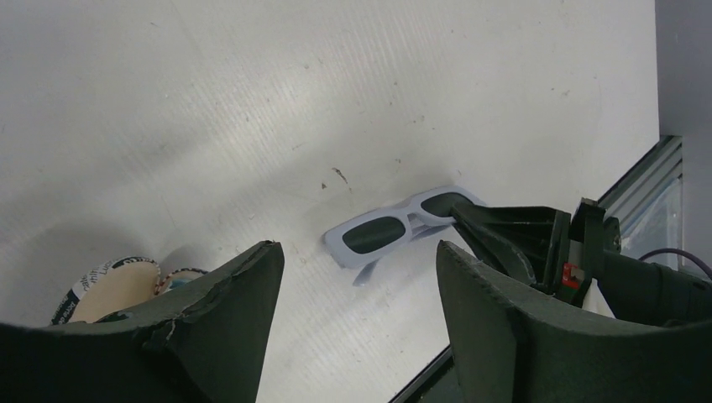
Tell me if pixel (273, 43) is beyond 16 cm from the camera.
yes
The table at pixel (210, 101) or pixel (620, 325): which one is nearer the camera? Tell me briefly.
Pretty sure it's pixel (620, 325).
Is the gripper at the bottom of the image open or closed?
The gripper is open, with a clear gap between its two fingers.
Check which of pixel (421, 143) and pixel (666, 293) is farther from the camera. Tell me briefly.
Probably pixel (421, 143).
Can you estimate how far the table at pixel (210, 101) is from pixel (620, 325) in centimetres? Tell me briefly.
Approximately 23.2 cm.
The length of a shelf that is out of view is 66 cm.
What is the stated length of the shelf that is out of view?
The stated length of the shelf is 66 cm.
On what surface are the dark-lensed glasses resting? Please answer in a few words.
On the pale tabletop
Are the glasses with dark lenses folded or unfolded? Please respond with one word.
Unfolded
